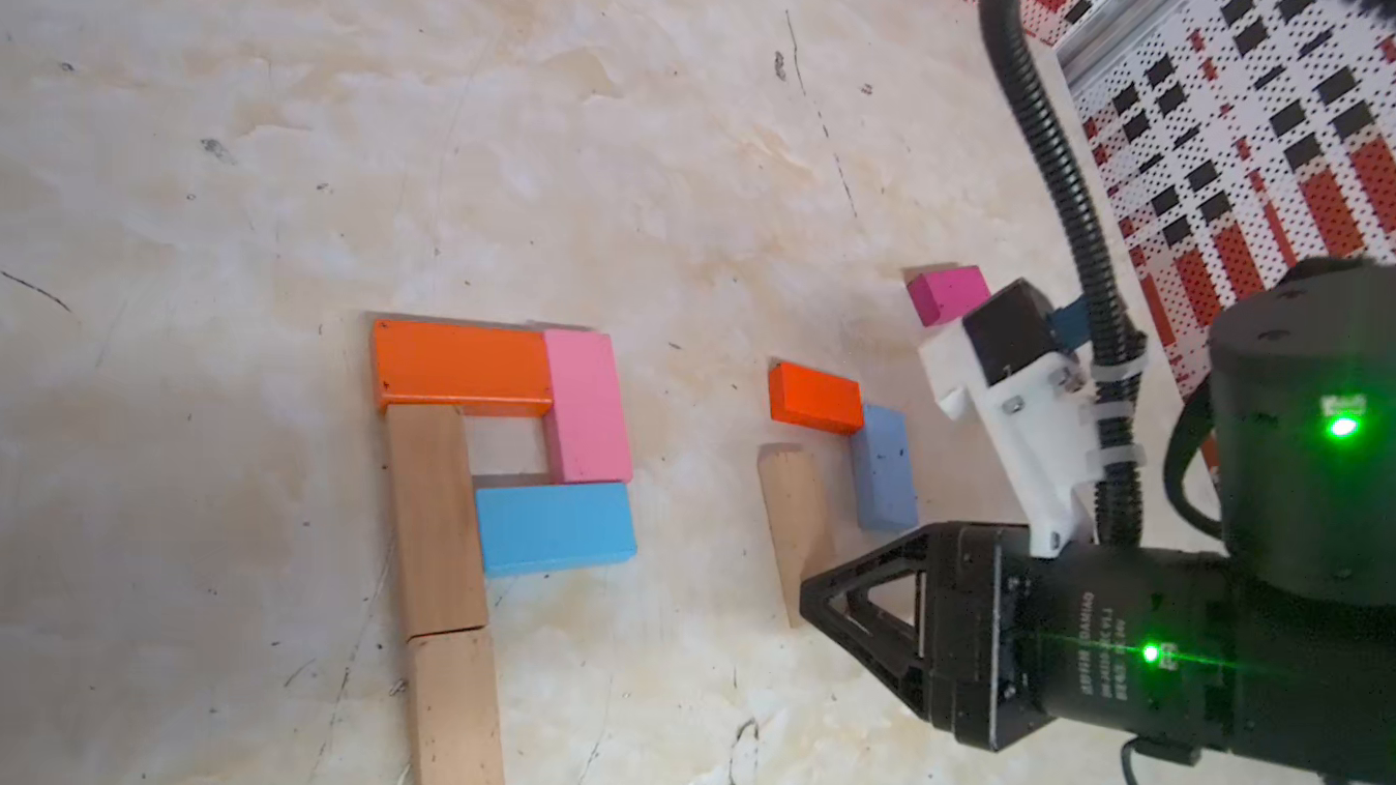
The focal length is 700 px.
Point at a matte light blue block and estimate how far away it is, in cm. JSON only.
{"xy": [541, 527], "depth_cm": 25.3}
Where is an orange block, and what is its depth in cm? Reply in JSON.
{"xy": [438, 362], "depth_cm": 25.0}
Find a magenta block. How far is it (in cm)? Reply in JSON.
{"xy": [583, 424], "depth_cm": 27.3}
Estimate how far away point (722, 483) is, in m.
0.319
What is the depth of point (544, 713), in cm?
24.8
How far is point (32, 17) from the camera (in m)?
0.228
